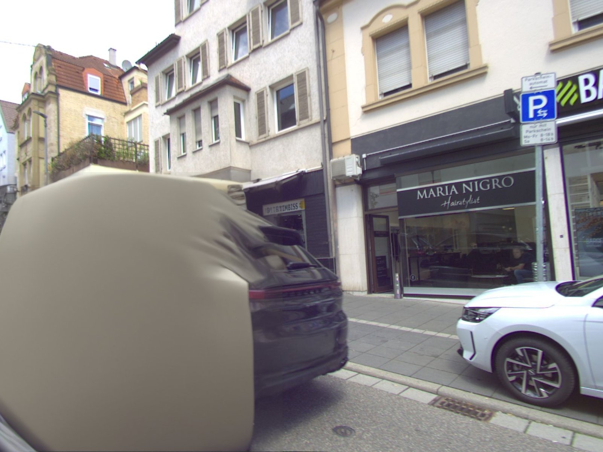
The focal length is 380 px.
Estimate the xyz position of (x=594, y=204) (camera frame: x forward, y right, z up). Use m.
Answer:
(7.79, 5.93, 0.42)

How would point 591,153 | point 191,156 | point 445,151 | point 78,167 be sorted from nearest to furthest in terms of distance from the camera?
point 591,153
point 445,151
point 191,156
point 78,167

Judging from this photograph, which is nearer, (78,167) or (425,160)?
(425,160)

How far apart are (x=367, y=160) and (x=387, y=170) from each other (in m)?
0.62

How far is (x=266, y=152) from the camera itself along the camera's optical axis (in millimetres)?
12021

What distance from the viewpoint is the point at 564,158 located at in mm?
7191

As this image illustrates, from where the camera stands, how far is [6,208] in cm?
3248

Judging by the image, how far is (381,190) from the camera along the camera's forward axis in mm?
10215

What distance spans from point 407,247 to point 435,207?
1.41m

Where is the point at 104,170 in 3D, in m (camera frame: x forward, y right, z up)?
(21.43, -11.38, 3.11)

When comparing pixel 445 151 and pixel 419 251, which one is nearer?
pixel 445 151

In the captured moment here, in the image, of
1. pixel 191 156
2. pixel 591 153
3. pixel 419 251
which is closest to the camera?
pixel 591 153

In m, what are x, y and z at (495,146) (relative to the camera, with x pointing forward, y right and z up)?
(7.95, 4.04, 1.61)

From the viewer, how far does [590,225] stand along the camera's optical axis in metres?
7.16

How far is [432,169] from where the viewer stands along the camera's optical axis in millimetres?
8687

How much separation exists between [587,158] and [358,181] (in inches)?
187

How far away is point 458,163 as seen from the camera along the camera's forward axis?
27.4ft

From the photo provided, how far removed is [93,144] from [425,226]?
1856cm

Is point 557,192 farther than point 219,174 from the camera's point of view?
No

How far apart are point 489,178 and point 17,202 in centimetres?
3568

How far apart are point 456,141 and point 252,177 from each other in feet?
21.4

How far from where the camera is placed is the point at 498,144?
790cm

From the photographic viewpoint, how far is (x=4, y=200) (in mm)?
33638
